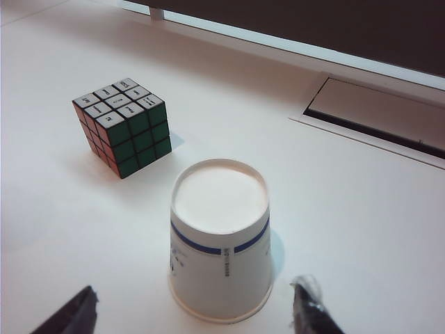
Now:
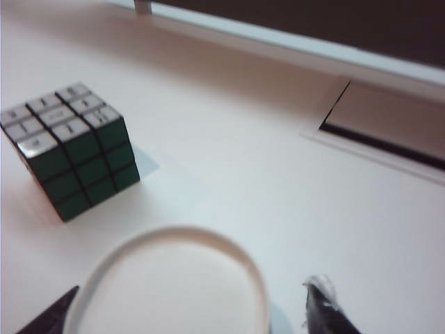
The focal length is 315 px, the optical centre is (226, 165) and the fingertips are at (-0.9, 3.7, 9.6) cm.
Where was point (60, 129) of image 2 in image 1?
[123, 109]
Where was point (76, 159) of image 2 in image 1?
[134, 131]
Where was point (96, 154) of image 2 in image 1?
[146, 128]
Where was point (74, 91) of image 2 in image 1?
[126, 84]
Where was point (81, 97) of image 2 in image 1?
[132, 88]
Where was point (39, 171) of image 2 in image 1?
[112, 138]
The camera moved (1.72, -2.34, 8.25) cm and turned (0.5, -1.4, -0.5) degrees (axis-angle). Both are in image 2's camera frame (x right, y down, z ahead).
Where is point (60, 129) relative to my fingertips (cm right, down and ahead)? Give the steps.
In image 1: (123, 109)
Lens distortion: small
Without the rotation = (123, 109) rotated by (-0.5, 1.4, 0.5) degrees = (132, 111)
Parallax in x = 132 - 60 = 72 px
Pixels from centre = 132 - 226 = -94 px
Depth = (focal length * move right - pixels from centre * move ahead) / parallax = (315 * 1.72 - (-94) * 8.25) / 72 = (541.8 - (-775.5)) / 72 = 1317.3 / 72 = 18.3 cm
Right of the camera = (x - centre x) * depth / focal length = (60 - 226) * 18.3 / 315 = -9.6 cm
Down from the camera = (y - centre y) * depth / focal length = (129 - 165) * 18.3 / 315 = -2.1 cm
From the fingertips = (right, down, depth) - fingertips = (-9.6, -2.1, 18.3) - (-0.9, 3.7, 9.6) = (-8.7, -5.8, 8.7) cm
Would the fingertips close on that exact spot? no
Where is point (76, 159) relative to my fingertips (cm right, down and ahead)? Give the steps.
In image 1: (134, 131)
Lens distortion: small
Without the rotation = (134, 131) rotated by (-0.5, 1.4, 0.5) degrees = (143, 133)
Parallax in x = 143 - 76 = 67 px
Pixels from centre = 143 - 226 = -83 px
Depth = (focal length * move right - pixels from centre * move ahead) / parallax = (315 * 1.72 - (-83) * 8.25) / 67 = (541.8 - (-684.75)) / 67 = 1226.55 / 67 = 18.3 cm
Right of the camera = (x - centre x) * depth / focal length = (76 - 226) * 18.3 / 315 = -8.7 cm
Down from the camera = (y - centre y) * depth / focal length = (159 - 165) * 18.3 / 315 = -0.3 cm
From the fingertips = (right, down, depth) - fingertips = (-8.7, -0.3, 18.3) - (-0.9, 3.7, 9.6) = (-7.8, -4.0, 8.7) cm
Would the fingertips close on that exact spot? no
